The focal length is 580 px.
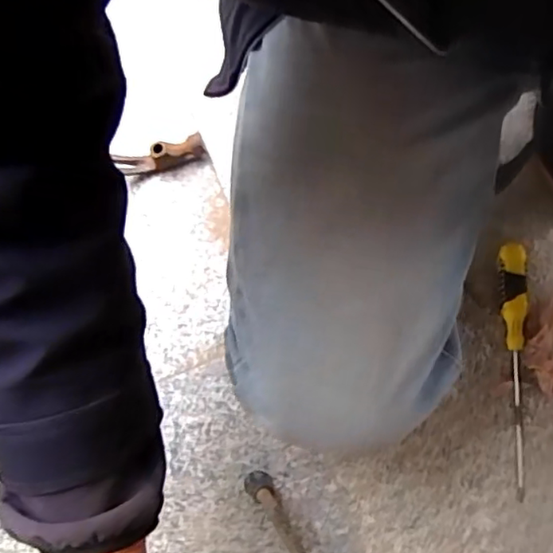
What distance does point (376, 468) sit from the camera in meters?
0.546

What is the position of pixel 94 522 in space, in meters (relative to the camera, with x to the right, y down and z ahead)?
(-0.095, 0.133, 0.320)

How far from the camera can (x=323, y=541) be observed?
20.96 inches

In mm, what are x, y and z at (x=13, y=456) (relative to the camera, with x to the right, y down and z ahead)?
(-135, 97, 323)

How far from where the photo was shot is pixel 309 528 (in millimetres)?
539

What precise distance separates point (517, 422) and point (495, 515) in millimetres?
92

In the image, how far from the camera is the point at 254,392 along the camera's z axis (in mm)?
377

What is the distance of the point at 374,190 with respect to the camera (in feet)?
1.129

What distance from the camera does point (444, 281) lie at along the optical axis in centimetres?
36.8

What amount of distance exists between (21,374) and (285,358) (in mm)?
140

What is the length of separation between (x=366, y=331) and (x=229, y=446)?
28.9 cm

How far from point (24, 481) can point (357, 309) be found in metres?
0.203

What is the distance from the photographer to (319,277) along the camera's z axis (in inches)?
13.60

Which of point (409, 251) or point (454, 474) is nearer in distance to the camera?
point (409, 251)

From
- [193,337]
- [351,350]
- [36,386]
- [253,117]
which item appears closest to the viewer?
[36,386]

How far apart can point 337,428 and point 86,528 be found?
14.8cm

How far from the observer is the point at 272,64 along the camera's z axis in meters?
0.379

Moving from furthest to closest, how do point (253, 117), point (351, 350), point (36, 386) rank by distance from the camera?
point (253, 117), point (351, 350), point (36, 386)

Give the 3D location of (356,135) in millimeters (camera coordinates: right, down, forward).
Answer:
(50, -81, 343)

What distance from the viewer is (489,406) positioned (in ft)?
1.790

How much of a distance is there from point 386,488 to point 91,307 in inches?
13.73

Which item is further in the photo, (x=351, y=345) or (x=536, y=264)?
(x=536, y=264)

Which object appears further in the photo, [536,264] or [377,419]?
[536,264]
